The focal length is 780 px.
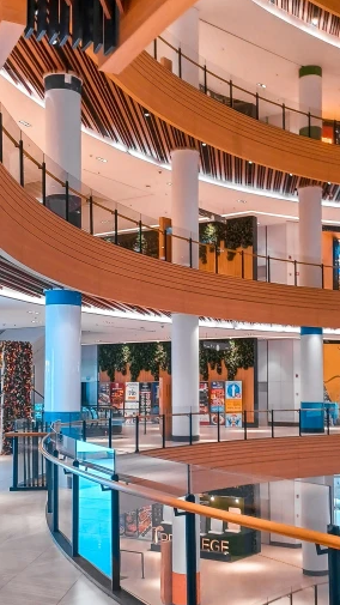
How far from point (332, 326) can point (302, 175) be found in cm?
391

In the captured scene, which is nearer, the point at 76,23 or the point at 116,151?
the point at 76,23

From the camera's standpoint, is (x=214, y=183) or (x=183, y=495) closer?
(x=183, y=495)

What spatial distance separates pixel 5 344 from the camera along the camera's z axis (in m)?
18.8

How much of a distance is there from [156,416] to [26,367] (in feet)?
18.6

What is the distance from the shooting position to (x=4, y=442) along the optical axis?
1853cm

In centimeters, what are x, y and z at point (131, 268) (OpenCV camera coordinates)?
(-71, -61, 1422)

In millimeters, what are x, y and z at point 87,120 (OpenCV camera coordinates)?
(-1653, -3663, 15864)

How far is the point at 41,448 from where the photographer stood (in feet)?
25.8

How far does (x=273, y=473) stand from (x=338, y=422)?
12.1ft

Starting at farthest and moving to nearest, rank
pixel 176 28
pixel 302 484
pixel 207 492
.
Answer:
pixel 176 28 > pixel 207 492 > pixel 302 484

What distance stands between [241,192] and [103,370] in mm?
11673

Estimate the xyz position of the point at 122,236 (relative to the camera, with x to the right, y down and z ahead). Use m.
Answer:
(-0.84, -1.17, 13.97)

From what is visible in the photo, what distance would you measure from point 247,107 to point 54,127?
8332mm

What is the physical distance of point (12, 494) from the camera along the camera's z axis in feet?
36.2

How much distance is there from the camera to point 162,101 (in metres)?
14.9

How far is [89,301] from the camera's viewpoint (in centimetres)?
1645

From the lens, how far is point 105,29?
4.75m

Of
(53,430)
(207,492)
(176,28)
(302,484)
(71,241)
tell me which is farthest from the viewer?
(176,28)

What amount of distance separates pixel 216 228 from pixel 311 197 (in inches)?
258

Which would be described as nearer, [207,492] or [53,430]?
[207,492]

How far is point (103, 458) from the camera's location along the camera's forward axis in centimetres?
527

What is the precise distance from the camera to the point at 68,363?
12.6 m
